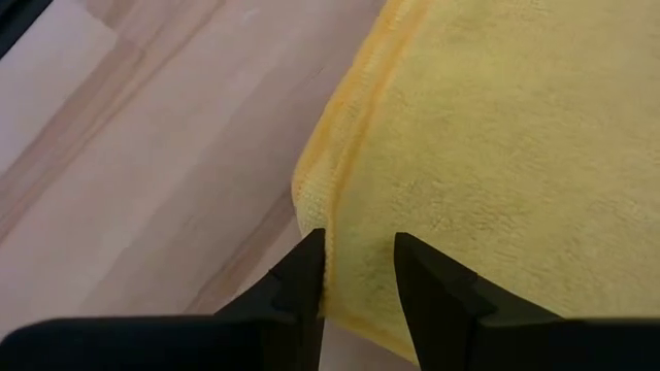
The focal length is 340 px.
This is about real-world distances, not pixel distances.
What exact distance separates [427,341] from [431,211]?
5.0 centimetres

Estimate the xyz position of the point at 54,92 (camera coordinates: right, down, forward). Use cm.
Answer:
(-11.5, -3.9, 13.7)

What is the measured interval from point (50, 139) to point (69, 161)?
0.013m

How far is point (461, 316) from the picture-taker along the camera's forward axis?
6.3 cm

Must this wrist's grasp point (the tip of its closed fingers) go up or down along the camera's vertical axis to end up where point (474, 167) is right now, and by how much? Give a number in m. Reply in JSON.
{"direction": "up", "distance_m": 0.025}

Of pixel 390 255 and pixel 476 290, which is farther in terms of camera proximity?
pixel 390 255

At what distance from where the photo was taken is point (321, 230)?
10.4cm

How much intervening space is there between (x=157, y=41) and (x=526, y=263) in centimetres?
16.7

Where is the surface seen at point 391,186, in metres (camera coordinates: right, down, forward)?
(0.022, 0.000, 0.119)

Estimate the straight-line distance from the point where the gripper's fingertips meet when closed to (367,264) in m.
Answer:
0.011

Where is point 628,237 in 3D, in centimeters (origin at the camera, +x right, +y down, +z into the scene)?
(10.4, 1.8, 11.5)

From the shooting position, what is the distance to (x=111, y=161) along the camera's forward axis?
132 millimetres

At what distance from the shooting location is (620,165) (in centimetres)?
11.9

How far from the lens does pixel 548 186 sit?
11.8 cm

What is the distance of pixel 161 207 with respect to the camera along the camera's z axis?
128 millimetres

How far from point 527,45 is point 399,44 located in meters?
0.049

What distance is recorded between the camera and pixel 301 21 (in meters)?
0.135

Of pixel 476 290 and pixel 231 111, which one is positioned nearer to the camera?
pixel 476 290

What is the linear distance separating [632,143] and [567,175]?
27 millimetres

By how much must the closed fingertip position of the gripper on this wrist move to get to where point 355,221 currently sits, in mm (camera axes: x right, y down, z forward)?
(-2, -6, 9)

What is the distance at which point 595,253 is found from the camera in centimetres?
11.5

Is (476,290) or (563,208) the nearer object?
(476,290)

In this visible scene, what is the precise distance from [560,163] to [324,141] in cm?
8.6

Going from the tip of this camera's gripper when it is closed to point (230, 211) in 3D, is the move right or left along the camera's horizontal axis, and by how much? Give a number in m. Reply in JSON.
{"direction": "left", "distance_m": 0.049}

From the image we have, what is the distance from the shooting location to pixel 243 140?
130 mm
